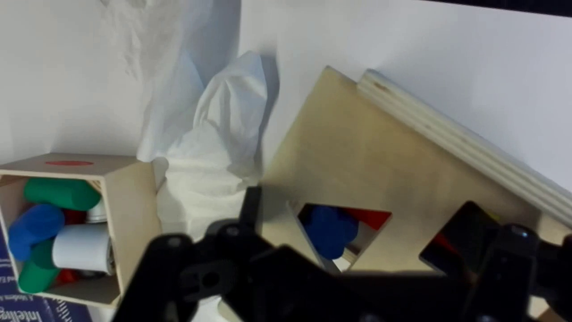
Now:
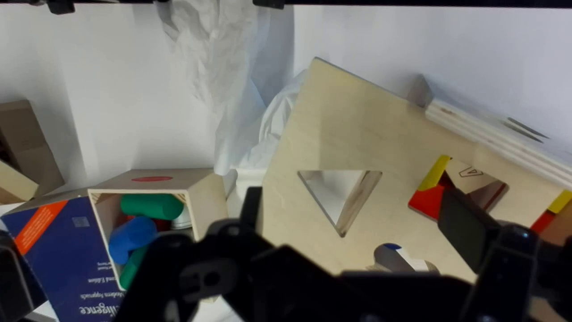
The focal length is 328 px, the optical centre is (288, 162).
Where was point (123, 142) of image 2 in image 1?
[42, 120]
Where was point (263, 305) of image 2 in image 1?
on the gripper
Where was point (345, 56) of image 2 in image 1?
[294, 41]
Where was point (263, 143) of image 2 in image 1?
[197, 129]
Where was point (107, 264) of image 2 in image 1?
[7, 260]
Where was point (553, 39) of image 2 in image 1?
[506, 43]
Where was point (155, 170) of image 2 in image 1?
[77, 155]
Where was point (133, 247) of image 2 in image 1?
[35, 241]
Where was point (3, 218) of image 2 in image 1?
out of view
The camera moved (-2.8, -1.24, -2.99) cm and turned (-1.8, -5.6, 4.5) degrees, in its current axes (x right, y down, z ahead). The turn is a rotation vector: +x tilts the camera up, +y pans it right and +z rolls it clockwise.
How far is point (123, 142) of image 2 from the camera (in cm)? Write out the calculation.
In image 1: (42, 120)
Lens distortion: small
Corrected for the turn = (42, 120) rotated by (1.8, 5.6, -4.5) degrees = (85, 130)
Parallax in x = 85 - 123 = -38 px
Pixels from centre = 85 - 288 = -203 px
Depth = (focal length * move right - pixels from centre * move ahead) / parallax = (328 * (-2.8) - (-203) * (-2.99)) / (-38) = (-918.4 - 606.97) / (-38) = -1525.37 / (-38) = 40.1 cm
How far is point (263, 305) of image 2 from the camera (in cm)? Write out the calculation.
In image 1: it moves with the camera, so can't triangulate
Depth by eye: about 9.9 cm
